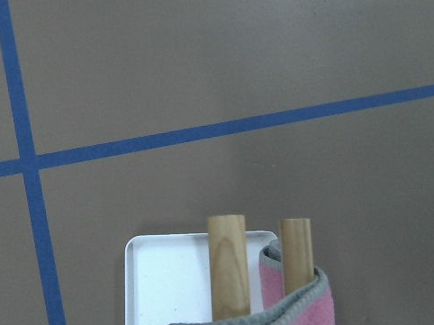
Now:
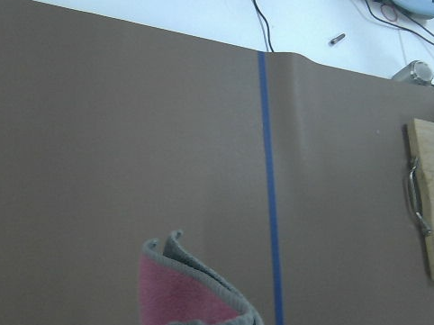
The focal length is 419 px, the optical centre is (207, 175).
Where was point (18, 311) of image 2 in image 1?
[198, 61]
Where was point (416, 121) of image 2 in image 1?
out of view
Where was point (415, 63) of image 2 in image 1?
out of view
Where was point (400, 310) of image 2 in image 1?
out of view
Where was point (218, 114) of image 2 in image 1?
out of view
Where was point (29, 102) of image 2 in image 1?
out of view
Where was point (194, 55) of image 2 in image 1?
out of view
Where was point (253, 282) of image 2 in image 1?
out of view
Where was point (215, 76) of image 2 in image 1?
out of view
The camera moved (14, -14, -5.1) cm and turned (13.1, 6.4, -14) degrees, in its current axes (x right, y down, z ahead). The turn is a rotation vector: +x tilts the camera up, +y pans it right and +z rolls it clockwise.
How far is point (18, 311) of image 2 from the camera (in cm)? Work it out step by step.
In image 1: (198, 61)
Lens distortion: small
Without the rotation = (198, 61) rotated by (-13.1, -6.4, 14) degrees = (168, 154)
Parallax in y = 154 - 311 = -157 px
Pixels from centre = 154 - 175 = -21 px
Depth = (focal length · move down - pixels from centre · move ahead) / parallax = (419 · (-14) - (-21) · (-5.1)) / (-157) = (-5866 - 107.1) / (-157) = -5973.1 / (-157) = 38.0 cm
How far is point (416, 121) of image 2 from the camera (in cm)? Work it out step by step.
In image 1: out of view, so can't triangulate
Depth by eye ≈ 63.4 cm
